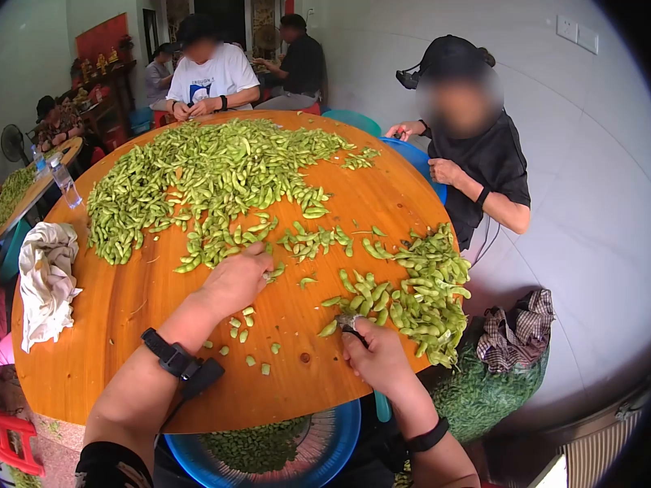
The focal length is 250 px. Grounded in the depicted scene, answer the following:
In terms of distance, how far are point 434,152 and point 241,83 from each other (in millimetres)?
901

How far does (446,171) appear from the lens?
684mm

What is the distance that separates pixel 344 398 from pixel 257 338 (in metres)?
0.155

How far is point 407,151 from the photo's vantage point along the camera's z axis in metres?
0.855

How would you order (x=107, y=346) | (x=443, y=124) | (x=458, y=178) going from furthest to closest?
(x=443, y=124), (x=458, y=178), (x=107, y=346)

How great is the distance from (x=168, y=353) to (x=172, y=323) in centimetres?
3.9

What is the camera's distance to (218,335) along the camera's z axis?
334 millimetres

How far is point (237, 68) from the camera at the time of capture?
2.903ft

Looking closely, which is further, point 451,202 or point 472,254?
point 472,254

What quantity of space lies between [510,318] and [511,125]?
64.5cm

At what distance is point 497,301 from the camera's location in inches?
35.84

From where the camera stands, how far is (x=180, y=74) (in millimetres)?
875

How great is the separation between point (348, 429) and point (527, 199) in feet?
2.438

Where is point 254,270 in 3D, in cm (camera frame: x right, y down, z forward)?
(-9.8, 3.6, 33.5)

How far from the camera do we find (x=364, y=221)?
52.9 cm

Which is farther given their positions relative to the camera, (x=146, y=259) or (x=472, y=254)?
(x=472, y=254)

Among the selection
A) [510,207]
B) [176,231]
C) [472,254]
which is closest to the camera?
[176,231]

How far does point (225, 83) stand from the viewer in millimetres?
926

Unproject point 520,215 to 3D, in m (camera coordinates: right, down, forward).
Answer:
(0.575, -0.082, 0.564)

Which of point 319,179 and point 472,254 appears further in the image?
point 472,254

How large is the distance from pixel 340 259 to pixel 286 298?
0.122m

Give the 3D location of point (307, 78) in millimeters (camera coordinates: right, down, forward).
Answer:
(-120, -1376, 1754)

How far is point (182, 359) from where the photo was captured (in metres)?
0.233
